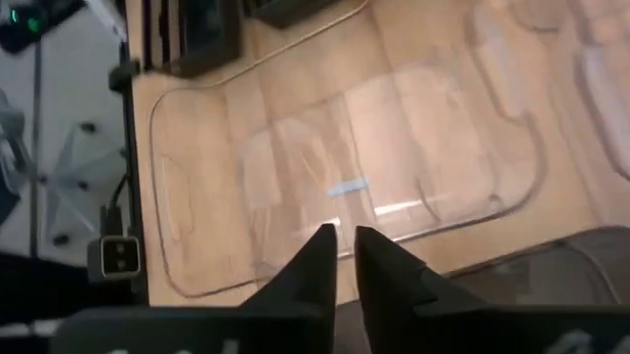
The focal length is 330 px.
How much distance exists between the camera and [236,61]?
387 millimetres

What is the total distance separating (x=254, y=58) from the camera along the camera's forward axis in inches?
14.84

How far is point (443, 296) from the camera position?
2.38 inches

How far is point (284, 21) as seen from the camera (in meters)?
0.350

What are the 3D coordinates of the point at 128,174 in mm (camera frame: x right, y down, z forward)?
(-241, -3, 427)

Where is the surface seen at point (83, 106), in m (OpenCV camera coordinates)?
(-1.274, -0.386, 1.815)

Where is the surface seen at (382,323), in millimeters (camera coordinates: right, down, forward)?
(16, 35, 77)

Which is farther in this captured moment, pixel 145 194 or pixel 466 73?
pixel 145 194

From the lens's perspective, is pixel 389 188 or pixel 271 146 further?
pixel 271 146

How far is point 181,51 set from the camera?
41.6cm

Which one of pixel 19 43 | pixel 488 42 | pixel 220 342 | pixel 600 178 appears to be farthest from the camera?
pixel 19 43

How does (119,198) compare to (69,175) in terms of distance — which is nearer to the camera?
(119,198)

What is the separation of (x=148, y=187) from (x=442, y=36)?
1.210 ft

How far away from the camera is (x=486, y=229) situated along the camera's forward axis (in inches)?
10.04

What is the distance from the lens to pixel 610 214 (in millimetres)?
224

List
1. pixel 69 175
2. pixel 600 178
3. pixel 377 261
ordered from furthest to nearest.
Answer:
pixel 69 175 → pixel 600 178 → pixel 377 261

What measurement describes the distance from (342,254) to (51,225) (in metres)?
2.009

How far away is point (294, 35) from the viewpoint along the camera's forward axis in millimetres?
360

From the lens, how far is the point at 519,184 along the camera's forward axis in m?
0.251

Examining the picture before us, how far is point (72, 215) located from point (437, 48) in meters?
1.946

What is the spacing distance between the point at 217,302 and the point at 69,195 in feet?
5.624

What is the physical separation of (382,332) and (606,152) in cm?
25.2

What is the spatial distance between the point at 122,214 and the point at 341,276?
0.283 metres
